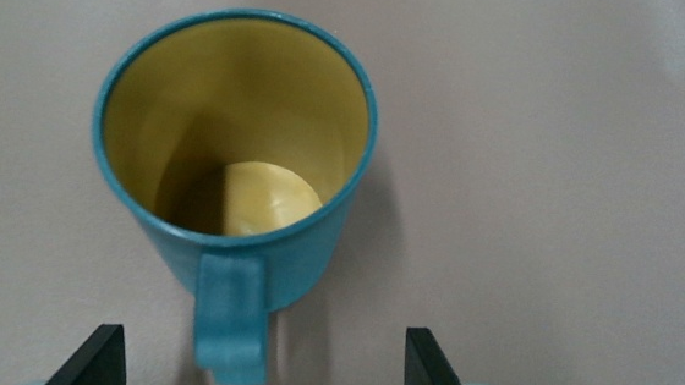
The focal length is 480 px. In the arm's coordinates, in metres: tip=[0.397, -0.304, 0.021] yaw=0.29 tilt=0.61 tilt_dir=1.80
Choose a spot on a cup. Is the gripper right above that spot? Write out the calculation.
Cup: pixel (235, 120)
Where the gripper would land: (267, 334)
Error right in the image ≈ -0.014 m
Error up in the image ≈ 0.082 m
Image right, in the arm's axes = (cos(yaw), sin(yaw)) = (cos(0.29), sin(0.29)) = (0.958, 0.286)
Image up, in the arm's axes = (-sin(yaw), cos(yaw)) = (-0.286, 0.958)
Move = error right × image right + error up × image up = -0.014 × (0.958, 0.286) + 0.082 × (-0.286, 0.958) = (-0.037, 0.075) m
New position = tip + move = (0.397, -0.304) + (-0.037, 0.075) = (0.360, -0.229) m
Length of the move = √((-0.037)² + 0.075²) = 0.084 m
Lined up (within 0.02 m)? 0.084 ≥ 0.02, so no
